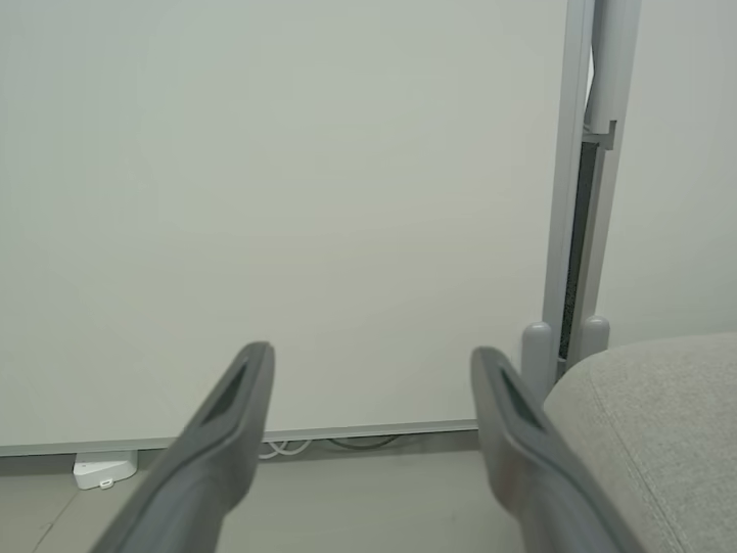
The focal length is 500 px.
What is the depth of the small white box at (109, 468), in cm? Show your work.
Actual size ≈ 9.6 cm
Opposite edges: (73, 471), (135, 467)
Size in the image = √((135 - 73)² + (471 - 467)²) = 62 px
Distance = focal length · actual size / size in the image = 500 · 9.6 / 62 = 77.4 cm
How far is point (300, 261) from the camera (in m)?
0.65
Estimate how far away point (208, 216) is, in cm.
62.5
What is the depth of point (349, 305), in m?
0.68
